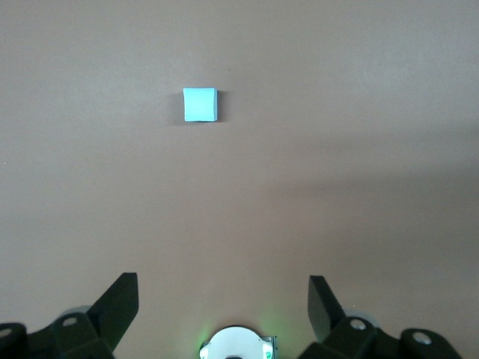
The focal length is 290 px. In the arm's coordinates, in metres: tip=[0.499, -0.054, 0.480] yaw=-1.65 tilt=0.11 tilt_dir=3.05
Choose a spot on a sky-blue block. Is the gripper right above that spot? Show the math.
Sky-blue block: pixel (200, 100)
Going straight down, the gripper lands at: (237, 167)
Error right in the image ≈ -0.066 m
Error up in the image ≈ 0.139 m
Image right, in the arm's axes = (cos(yaw), sin(yaw)) = (cos(-1.65), sin(-1.65)) = (-0.079, -0.997)
Image up, in the arm's axes = (-sin(yaw), cos(yaw)) = (0.997, -0.079)
Move = error right × image right + error up × image up = -0.066 × (-0.079, -0.997) + 0.139 × (0.997, -0.079) = (0.144, 0.055) m
Goal = tip + move = (0.499, -0.054) + (0.144, 0.055) = (0.643, 0.001) m
Distance to move = √(0.144² + 0.055²) = 0.154 m
Lined up (within 0.02 m)? 0.154 ≥ 0.02, so no
